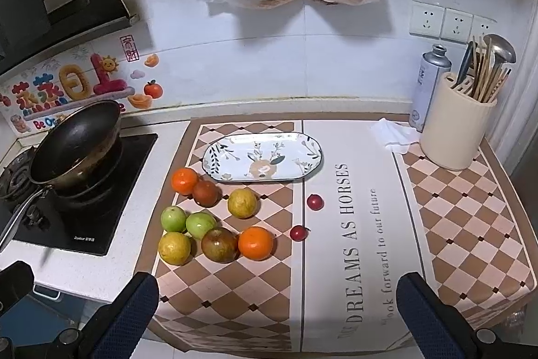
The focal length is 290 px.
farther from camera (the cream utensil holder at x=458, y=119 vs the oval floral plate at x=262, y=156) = oval floral plate
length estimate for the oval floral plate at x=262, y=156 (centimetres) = 27.7
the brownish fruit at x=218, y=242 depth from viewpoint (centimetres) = 48.0
